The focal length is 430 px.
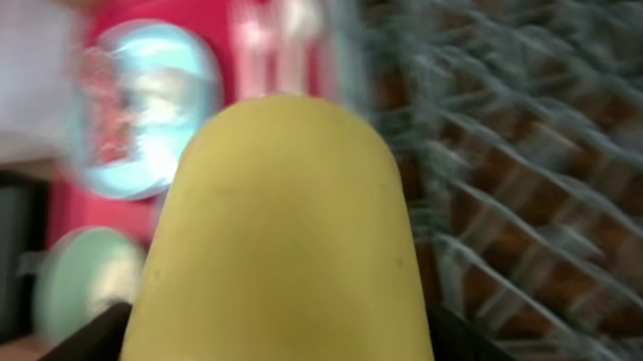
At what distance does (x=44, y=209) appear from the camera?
0.448 m

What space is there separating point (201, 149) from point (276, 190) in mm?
26

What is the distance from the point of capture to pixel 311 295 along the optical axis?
0.246 feet

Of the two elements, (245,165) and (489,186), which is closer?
(245,165)

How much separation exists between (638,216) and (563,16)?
14.3 centimetres

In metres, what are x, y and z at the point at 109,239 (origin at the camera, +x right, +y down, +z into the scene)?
(-0.192, 0.054, 0.375)

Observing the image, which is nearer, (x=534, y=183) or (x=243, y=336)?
(x=243, y=336)

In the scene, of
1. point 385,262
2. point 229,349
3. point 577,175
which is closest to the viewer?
point 229,349

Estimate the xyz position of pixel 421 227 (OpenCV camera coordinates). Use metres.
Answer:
(0.072, 0.034, 0.324)

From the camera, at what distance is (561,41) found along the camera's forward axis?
313 millimetres

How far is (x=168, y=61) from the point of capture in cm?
42.7

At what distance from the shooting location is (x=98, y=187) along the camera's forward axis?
1.347 feet

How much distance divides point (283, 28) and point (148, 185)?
197mm

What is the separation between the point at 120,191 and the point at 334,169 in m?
0.372

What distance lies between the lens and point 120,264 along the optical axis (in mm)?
394

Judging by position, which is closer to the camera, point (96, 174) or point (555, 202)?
point (555, 202)

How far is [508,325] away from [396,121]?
161mm

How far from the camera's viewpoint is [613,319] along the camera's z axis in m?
0.280

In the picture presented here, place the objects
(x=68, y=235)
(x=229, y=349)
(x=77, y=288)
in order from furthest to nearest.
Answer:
(x=68, y=235), (x=77, y=288), (x=229, y=349)

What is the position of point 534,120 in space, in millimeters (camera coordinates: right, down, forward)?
(148, -42, 314)

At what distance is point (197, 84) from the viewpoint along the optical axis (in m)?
0.408

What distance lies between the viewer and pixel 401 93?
1.143ft

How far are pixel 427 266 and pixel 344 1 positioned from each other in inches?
7.70
